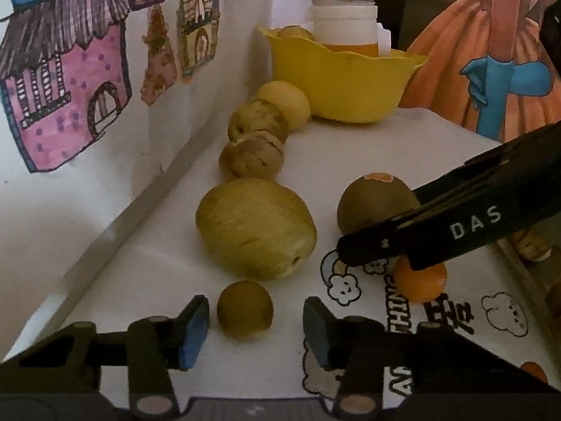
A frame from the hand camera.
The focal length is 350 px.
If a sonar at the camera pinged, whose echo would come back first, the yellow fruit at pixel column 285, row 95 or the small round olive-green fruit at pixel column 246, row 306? The small round olive-green fruit.
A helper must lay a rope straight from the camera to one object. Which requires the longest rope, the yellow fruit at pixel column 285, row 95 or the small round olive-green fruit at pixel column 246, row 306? The yellow fruit.
